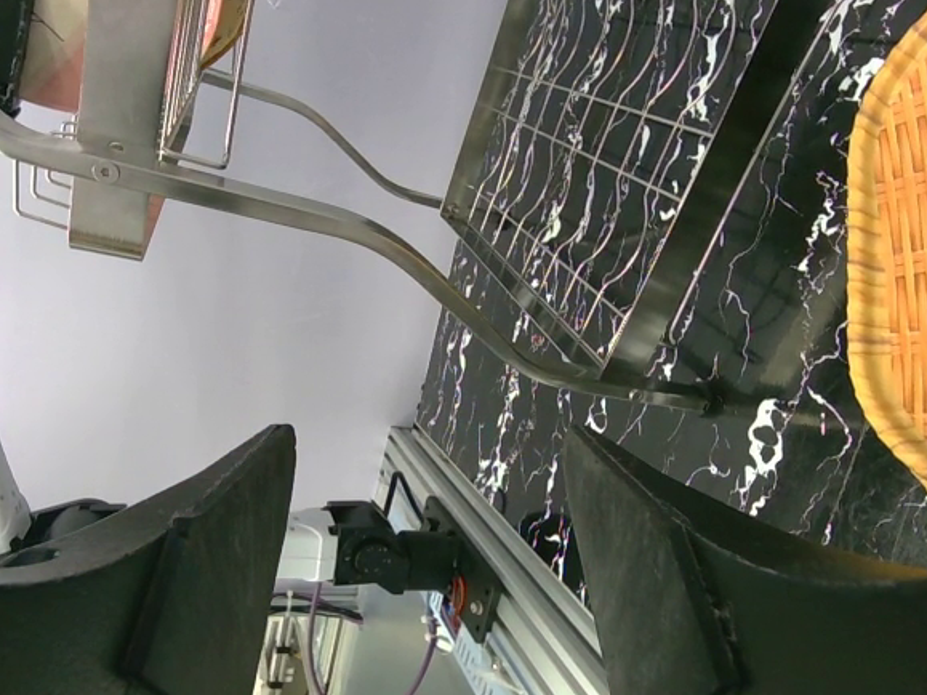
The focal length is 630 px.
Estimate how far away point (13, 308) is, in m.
0.765
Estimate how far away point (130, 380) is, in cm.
83.2
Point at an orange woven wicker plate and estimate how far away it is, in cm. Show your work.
Location: (897, 138)
Edge pixels: (894, 48), (894, 452)
Span in pixels = 452 - 48 = 404 px
Actual span ≈ 16.4 cm
Depth = focal length × actual span / span in pixels = 630 × 16.4 / 404 = 25.6 cm
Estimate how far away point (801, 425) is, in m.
0.340
